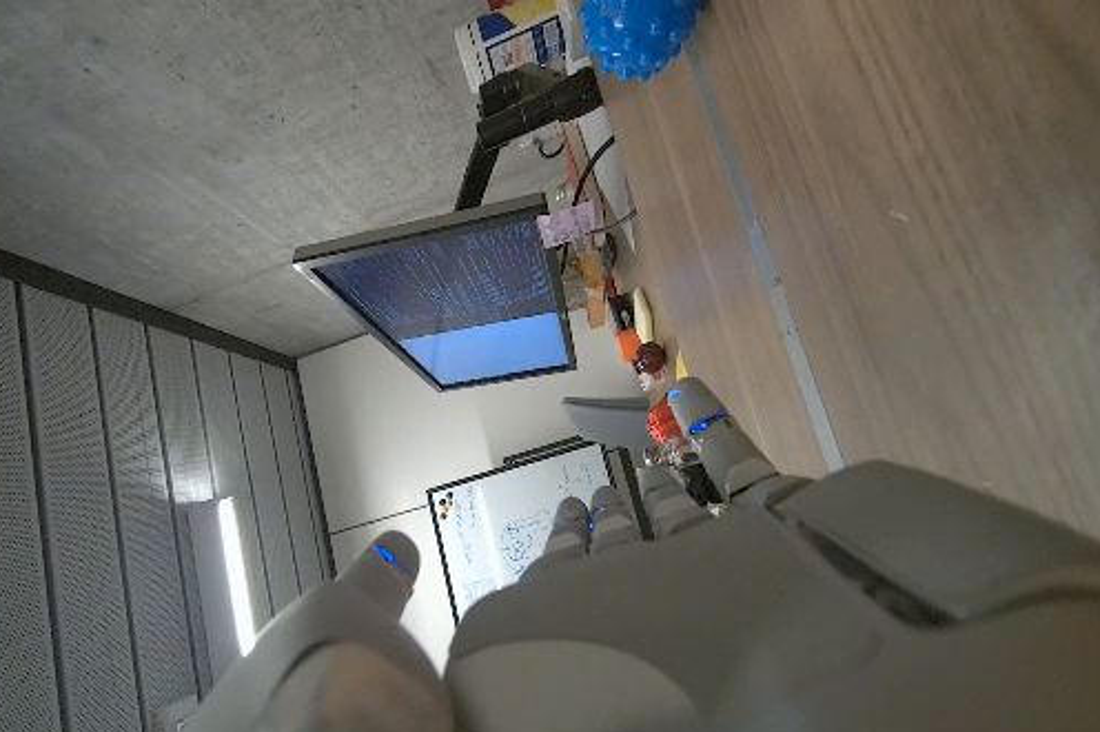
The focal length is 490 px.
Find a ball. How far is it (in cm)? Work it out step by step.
Position in the image: (644, 34)
Edge pixels: (584, 41), (686, 41)
Span in pixels = 686 − 584 = 102 px
True span ≈ 5.2 cm
Depth = focal length × true span ÷ span in pixels = 490 × 5.2 ÷ 102 = 25.0 cm
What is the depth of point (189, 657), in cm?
160.8
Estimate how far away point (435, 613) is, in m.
2.288
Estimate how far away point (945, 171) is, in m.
0.137
